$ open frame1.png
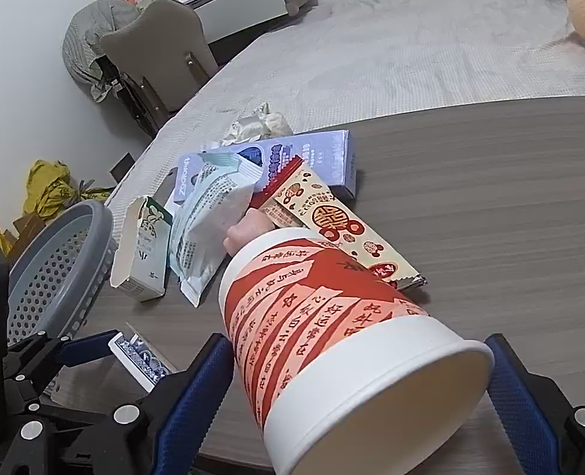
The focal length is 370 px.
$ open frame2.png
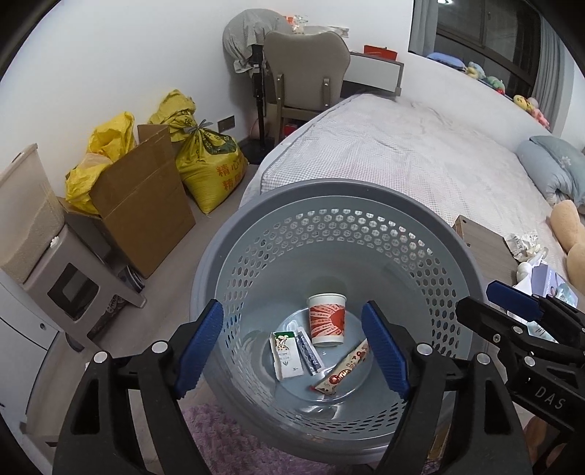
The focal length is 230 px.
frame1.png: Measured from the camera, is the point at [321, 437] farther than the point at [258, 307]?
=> nope
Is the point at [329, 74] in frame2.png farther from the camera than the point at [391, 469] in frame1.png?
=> yep
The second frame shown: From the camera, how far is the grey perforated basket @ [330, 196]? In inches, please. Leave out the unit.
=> 9.9
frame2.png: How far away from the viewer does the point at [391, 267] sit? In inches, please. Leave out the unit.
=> 11.3
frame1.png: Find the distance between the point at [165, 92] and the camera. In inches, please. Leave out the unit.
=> 55.9
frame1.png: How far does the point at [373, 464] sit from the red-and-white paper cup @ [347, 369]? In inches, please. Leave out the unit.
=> 2.0
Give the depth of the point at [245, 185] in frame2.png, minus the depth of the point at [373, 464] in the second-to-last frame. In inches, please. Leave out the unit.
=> 47.8
